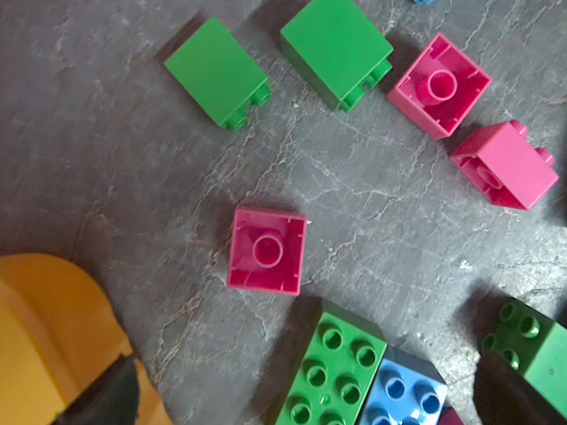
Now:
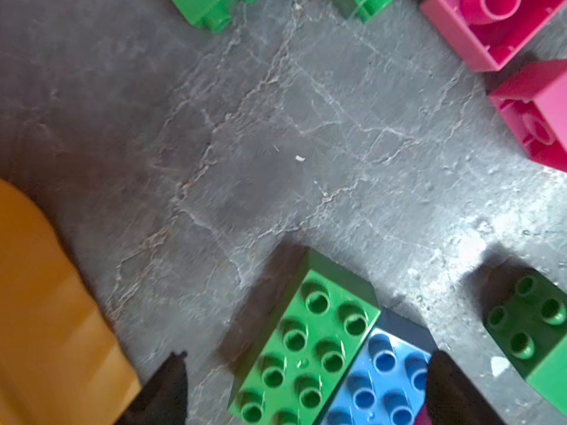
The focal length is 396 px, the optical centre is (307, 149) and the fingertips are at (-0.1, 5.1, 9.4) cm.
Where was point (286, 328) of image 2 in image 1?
[308, 366]
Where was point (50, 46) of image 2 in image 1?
[109, 153]
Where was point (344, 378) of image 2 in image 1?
[363, 411]
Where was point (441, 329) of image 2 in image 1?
[443, 361]
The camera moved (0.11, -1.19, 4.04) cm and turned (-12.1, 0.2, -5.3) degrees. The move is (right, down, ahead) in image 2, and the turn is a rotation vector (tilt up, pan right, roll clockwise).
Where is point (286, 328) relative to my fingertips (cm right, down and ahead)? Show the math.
In image 1: (308, 366)
Lens distortion: small
Without the rotation = (308, 366) rotated by (12.1, -0.2, 5.3) degrees = (292, 267)
Shift in y = 267 − 328 = -61 px
Pixels from centre = 267 − 149 = 118 px
Depth = (focal length × move down − pixels from centre × move ahead) ÷ shift = (396 × (-1.19) − 118 × 4.04) ÷ (-61) = (-471.24 − 476.72) ÷ (-61) = -947.96 ÷ (-61) = 15.5 cm
Right of the camera ≈ -0.8 cm
Down from the camera ≈ 6.6 cm
Offset = (right, down, depth) − fingertips = (-0.8, 6.6, 15.5) − (-0.1, 5.1, 9.4) = (-0.7, 1.5, 6.1) cm
Between the fingers? no
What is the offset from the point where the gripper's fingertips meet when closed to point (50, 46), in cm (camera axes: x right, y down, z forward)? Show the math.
In image 1: (109, 153)
Lens distortion: small
Without the rotation = (109, 153) rotated by (12.1, -0.2, 5.3) degrees = (107, 49)
Shift in x = 107 − 50 = 57 px
Pixels from centre = 107 − 307 = -200 px
Depth = (focal length × move right − pixels from centre × move ahead) ÷ shift = (396 × 0.11 − (-200) × 4.04) ÷ 57 = (43.56 − (-808)) ÷ 57 = 851.56 ÷ 57 = 14.9 cm
Right of the camera ≈ -9.7 cm
Down from the camera ≈ -3.6 cm
Offset = (right, down, depth) − fingertips = (-9.7, -3.6, 14.9) − (-0.1, 5.1, 9.4) = (-9.6, -8.7, 5.5) cm
Between the fingers? no
